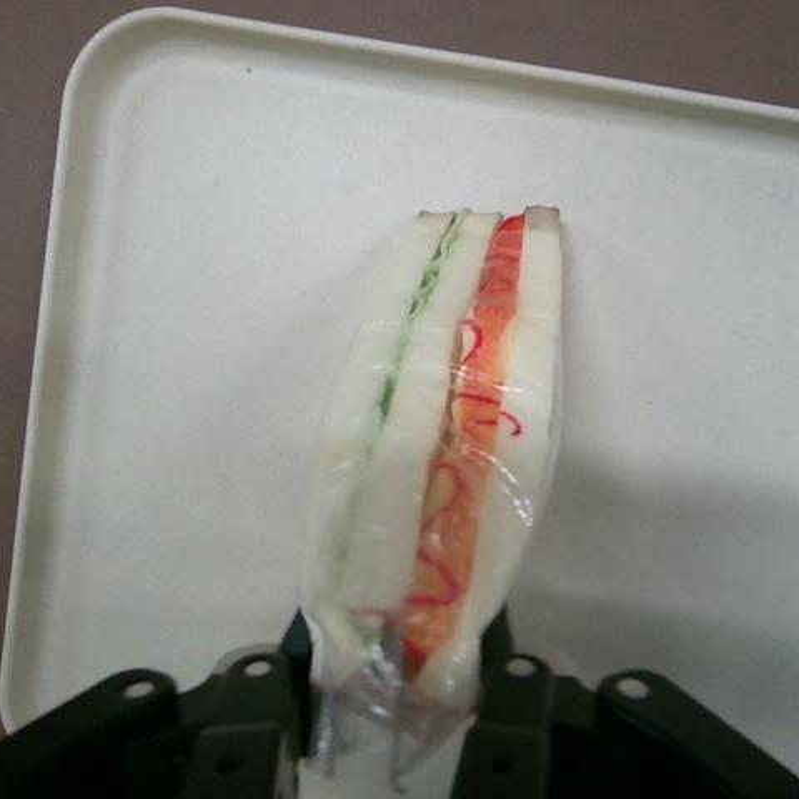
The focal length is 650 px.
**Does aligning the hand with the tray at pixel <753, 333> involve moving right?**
Yes.

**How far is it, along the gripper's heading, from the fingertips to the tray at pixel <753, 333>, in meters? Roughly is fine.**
Estimated 0.05 m.

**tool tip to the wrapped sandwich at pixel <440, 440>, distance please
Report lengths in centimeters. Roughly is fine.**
6 cm away.

